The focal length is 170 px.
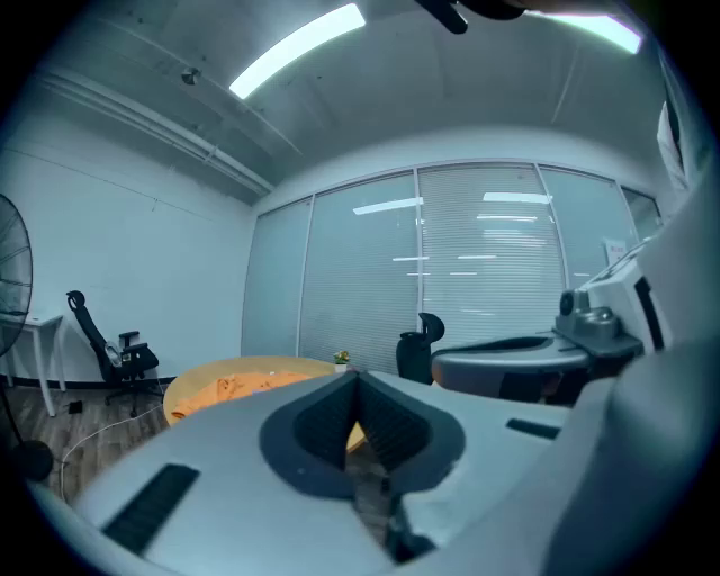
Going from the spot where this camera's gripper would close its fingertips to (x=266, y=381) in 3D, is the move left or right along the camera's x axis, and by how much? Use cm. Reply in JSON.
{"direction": "left", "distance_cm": 44.4}

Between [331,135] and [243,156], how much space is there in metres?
1.331

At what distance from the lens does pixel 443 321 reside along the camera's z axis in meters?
1.080

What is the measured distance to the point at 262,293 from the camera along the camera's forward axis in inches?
74.52

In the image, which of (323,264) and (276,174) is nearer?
(323,264)

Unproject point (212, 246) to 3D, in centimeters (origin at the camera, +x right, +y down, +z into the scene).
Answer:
(-187.7, -51.8, 175.4)

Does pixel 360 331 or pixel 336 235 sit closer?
pixel 360 331

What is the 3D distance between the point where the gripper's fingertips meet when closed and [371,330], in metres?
1.228

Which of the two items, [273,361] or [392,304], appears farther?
[392,304]

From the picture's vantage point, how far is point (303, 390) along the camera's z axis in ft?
0.264

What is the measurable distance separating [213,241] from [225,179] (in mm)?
1018

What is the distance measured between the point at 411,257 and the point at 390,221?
1.209 ft

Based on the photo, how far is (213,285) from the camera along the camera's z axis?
1749mm

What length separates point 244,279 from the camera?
209.9cm

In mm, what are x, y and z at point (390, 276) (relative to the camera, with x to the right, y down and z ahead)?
(255, -85, 1296)

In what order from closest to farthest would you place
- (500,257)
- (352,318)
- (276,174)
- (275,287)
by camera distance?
(500,257) → (352,318) → (275,287) → (276,174)

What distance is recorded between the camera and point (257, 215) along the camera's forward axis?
86.81 inches

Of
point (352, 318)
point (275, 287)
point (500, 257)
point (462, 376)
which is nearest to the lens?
point (462, 376)

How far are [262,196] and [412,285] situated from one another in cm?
255.1

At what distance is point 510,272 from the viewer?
92.9 centimetres

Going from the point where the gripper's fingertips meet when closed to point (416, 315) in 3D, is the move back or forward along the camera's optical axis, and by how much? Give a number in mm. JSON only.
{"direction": "forward", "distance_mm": 1067}

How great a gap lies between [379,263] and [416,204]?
1.936 feet

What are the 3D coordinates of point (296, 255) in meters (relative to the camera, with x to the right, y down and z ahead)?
(-0.657, -0.333, 1.733)

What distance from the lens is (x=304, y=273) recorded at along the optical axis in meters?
1.648

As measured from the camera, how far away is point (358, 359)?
130.9cm

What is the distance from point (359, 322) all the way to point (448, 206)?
116.9 centimetres

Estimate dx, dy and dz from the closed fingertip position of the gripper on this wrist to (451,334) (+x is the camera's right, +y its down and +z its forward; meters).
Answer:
(0.628, 0.271, 0.934)
